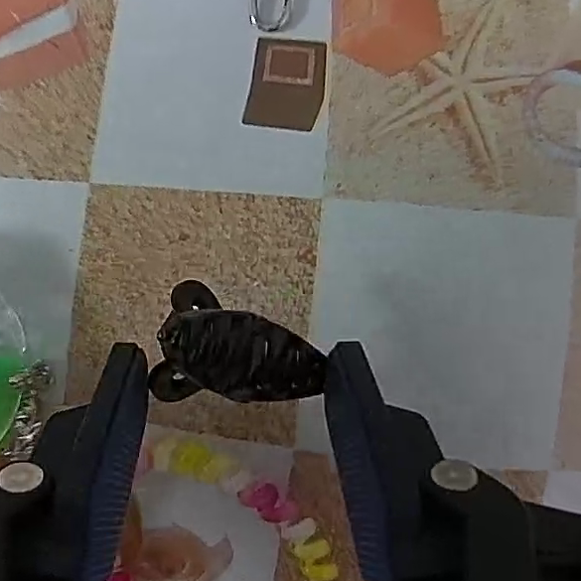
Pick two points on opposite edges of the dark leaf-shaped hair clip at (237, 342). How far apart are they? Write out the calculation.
Real size ≈ 3.2 cm
Edge pixels: (157, 341), (310, 343)
Size in the image = sqrt((310 - 157)^2 + (343 - 341)^2) = 153 px
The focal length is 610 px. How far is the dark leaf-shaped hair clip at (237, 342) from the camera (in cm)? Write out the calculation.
Depth = focal length * real size / size in the image = 610 * 3.2 / 153 = 12.8 cm
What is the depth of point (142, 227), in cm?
16.7
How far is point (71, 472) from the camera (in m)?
0.075
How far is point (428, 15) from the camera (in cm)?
15.5
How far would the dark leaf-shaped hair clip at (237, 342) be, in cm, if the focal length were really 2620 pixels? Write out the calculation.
Depth = focal length * real size / size in the image = 2620 * 3.2 / 153 = 54.8 cm
